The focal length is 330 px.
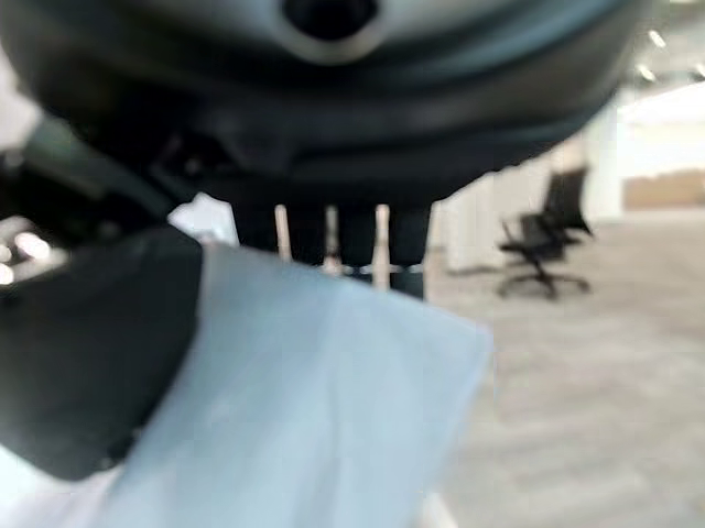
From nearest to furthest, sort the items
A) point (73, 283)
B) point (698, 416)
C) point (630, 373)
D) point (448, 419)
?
point (73, 283) < point (448, 419) < point (698, 416) < point (630, 373)

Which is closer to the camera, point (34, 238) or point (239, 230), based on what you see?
point (34, 238)

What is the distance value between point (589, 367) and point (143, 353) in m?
1.398

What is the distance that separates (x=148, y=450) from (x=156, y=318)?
0.030 meters

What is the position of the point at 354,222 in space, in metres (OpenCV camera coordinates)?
(0.001, -0.014, 0.087)

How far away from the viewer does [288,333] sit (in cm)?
8.0

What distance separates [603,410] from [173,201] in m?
1.266

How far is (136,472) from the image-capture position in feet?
0.236

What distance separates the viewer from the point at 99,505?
7.3cm

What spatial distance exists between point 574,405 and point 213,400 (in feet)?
4.019

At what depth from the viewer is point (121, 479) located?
72 mm

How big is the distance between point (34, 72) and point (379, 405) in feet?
0.280

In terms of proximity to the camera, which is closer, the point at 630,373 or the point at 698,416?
the point at 698,416

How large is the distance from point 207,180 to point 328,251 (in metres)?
0.037

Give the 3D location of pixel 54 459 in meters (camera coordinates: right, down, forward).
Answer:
(-0.057, 0.035, 0.063)

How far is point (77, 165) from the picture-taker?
0.201 feet

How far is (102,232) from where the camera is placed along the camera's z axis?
0.204ft

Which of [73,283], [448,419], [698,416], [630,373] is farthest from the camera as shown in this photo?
[630,373]

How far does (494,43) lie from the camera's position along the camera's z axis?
1.79 inches

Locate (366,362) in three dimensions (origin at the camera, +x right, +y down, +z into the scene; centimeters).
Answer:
(0.4, 2.1, 8.0)

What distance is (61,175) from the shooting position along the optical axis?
60 millimetres

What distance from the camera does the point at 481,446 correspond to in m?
0.943
